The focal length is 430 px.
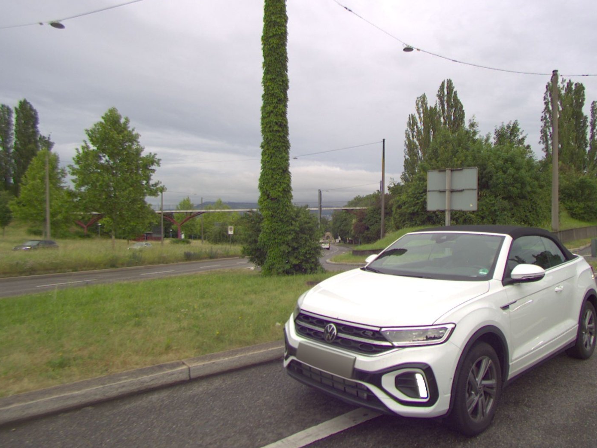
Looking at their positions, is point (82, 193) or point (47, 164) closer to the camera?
point (82, 193)

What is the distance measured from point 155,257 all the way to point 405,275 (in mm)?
29483

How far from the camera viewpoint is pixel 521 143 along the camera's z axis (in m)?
37.7

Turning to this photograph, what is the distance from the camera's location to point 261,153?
16.1 metres

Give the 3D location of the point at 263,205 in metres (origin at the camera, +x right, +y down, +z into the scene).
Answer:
(-1.27, -0.65, 16.12)

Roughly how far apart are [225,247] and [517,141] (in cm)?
3151

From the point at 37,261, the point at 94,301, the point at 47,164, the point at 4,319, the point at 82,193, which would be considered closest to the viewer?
the point at 4,319

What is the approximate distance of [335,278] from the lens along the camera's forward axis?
406 centimetres

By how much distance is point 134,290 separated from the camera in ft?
35.6

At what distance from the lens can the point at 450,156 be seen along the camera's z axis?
38.6 meters

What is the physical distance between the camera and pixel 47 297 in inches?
404

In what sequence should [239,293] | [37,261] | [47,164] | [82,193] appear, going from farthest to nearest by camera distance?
[47,164] > [82,193] > [37,261] > [239,293]

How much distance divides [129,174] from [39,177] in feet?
89.2

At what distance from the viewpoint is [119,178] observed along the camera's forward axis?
3389 centimetres

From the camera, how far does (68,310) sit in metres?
8.07

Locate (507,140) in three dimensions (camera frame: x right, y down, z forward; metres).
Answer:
(19.23, -7.36, 37.85)

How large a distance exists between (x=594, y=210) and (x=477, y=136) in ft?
58.8

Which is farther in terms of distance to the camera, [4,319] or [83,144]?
[83,144]

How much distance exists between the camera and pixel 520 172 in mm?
32691

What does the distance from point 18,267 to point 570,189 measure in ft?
166

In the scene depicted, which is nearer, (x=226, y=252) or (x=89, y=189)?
(x=89, y=189)

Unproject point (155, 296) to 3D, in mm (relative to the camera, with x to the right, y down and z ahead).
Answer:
(-3162, 1552, 9716)

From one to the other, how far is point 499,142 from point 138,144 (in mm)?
29847
